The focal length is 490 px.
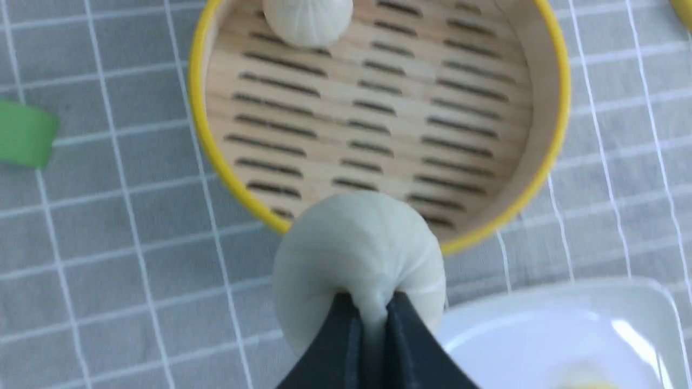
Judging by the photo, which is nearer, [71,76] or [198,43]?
[198,43]

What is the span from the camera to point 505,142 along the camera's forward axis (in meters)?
0.313

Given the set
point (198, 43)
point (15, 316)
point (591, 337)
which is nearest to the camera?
point (198, 43)

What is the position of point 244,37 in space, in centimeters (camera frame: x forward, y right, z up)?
(29.4, -6.3, 9.8)

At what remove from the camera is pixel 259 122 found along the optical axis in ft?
0.975

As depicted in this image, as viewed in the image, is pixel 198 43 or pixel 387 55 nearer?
pixel 198 43

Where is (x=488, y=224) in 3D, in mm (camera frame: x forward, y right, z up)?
(274, 78, -13)

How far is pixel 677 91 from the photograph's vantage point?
0.395m

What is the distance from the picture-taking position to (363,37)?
31.0 cm

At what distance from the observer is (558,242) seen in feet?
1.211

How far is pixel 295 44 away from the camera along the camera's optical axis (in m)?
0.297

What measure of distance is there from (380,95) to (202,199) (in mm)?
136

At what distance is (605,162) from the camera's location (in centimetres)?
38.0

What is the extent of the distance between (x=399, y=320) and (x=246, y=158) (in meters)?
0.209

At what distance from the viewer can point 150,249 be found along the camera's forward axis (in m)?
0.320

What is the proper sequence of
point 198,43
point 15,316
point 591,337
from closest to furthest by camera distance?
point 198,43, point 15,316, point 591,337

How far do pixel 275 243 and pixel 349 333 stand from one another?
24.5 cm

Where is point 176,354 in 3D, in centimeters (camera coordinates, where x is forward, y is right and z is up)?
(32.1, -11.3, -10.1)

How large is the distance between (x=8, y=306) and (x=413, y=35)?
1.007 ft

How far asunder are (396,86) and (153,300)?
20.9 cm

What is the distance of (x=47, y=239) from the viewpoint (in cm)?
31.0

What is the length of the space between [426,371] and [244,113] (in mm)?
238
